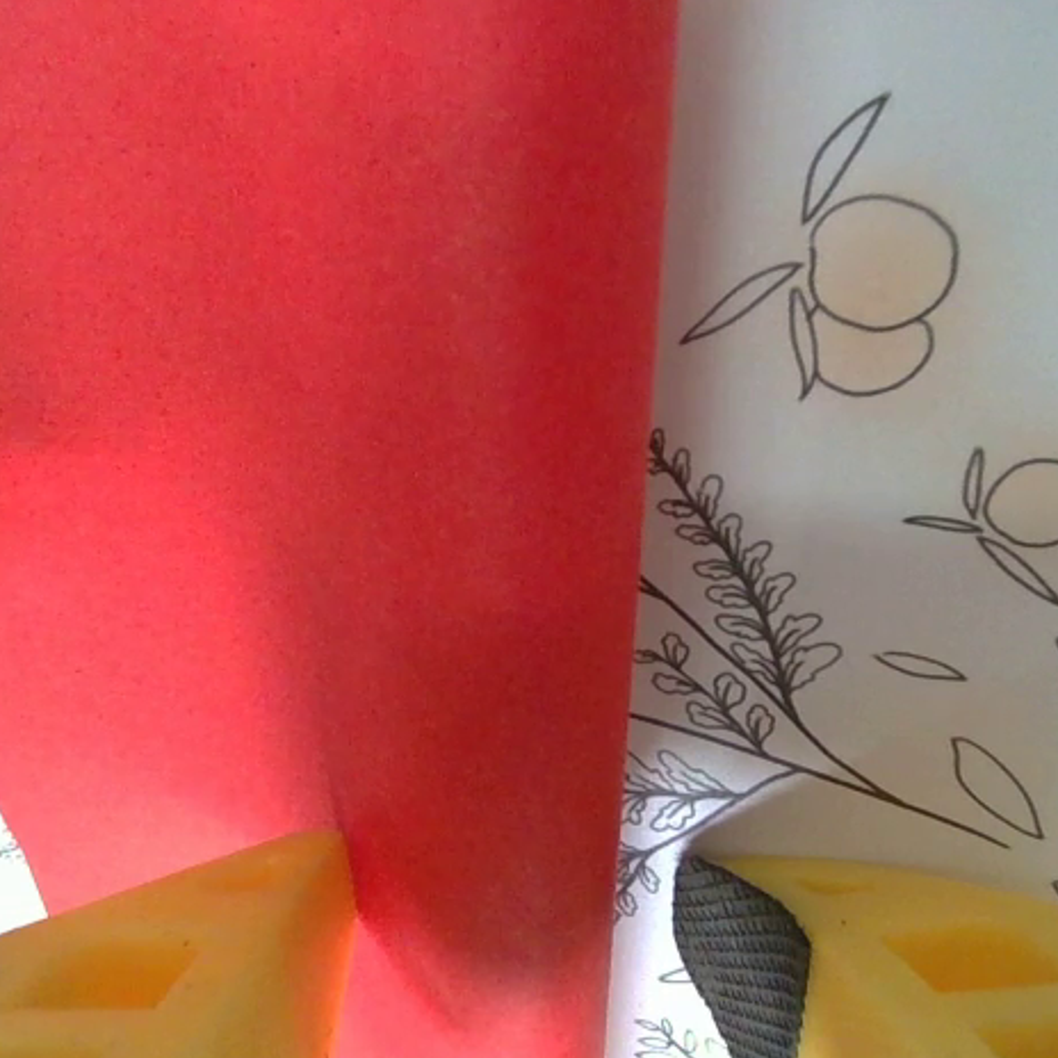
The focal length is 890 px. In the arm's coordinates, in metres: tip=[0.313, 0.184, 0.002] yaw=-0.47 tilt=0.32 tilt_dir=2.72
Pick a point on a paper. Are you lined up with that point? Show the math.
Paper: pixel (949, 635)
Where the gripper would land: (549, 865)
Offset right in the picture ≈ 0.033 m
Offset up in the picture ≈ 0.035 m
Picture right, in the arm's axes = (cos(yaw), sin(yaw)) = (cos(-0.47), sin(-0.47)) = (0.892, -0.453)
Picture up, in the arm's axes = (-sin(yaw), cos(yaw)) = (0.453, 0.892)
Move = offset right × picture right + offset up × picture up = 0.033 × (0.892, -0.453) + 0.035 × (0.453, 0.892) = (0.045, 0.016) m
New position = tip + move = (0.313, 0.184) + (0.045, 0.016) = (0.358, 0.200) m
Length of the move = √(0.045² + 0.016²) = 0.048 m
Lined up (within 0.02 m)? 0.048 ≥ 0.02, so no
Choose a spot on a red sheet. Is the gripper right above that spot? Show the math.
Red sheet: pixel (235, 297)
Where the gripper would land: (549, 865)
Offset right in the picture ≈ -0.025 m
Offset up in the picture ≈ 0.058 m
Picture right, in the arm's axes = (cos(yaw), sin(yaw)) = (cos(-0.47), sin(-0.47)) = (0.892, -0.453)
Picture up, in the arm's axes = (-sin(yaw), cos(yaw)) = (0.453, 0.892)
Move = offset right × picture right + offset up × picture up = -0.025 × (0.892, -0.453) + 0.058 × (0.453, 0.892) = (0.004, 0.063) m
New position = tip + move = (0.313, 0.184) + (0.004, 0.063) = (0.317, 0.247) m
Length of the move = √(0.004² + 0.063²) = 0.063 m
Lined up (within 0.02 m)? 0.063 ≥ 0.02, so no
